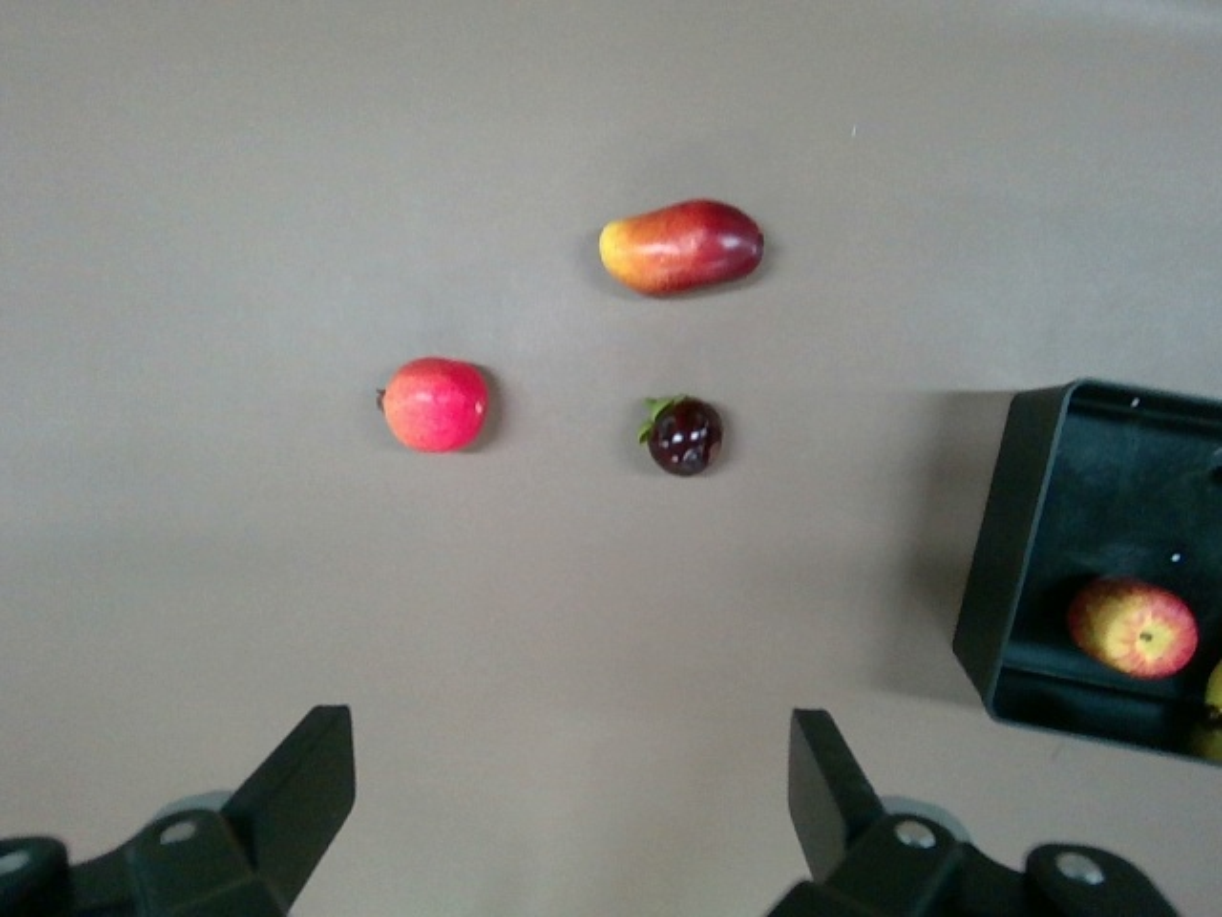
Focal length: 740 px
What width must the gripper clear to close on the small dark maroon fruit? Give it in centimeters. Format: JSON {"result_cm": 6.0}
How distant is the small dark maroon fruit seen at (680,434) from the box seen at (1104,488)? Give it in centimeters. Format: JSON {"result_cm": 34.1}
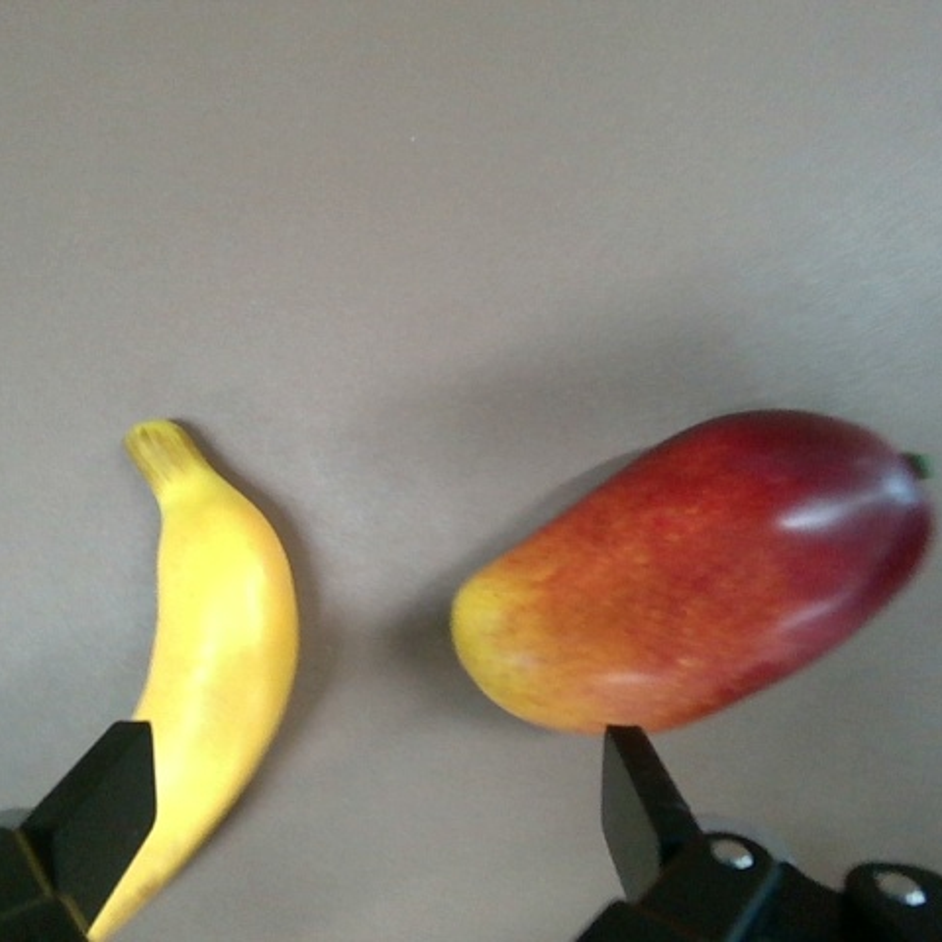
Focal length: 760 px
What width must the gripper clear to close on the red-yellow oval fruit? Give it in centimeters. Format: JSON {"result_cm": 6.0}
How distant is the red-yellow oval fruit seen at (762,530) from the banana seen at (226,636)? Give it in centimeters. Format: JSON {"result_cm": 13.6}
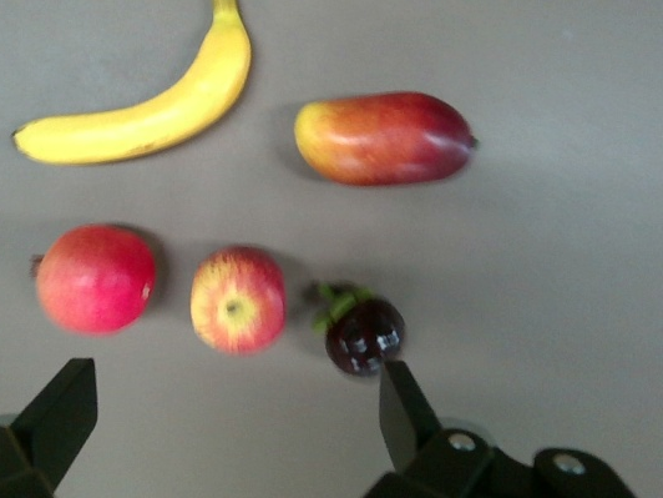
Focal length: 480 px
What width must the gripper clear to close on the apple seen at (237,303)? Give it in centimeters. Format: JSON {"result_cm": 6.3}
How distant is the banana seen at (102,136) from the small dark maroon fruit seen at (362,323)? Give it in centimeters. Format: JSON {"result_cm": 22.3}
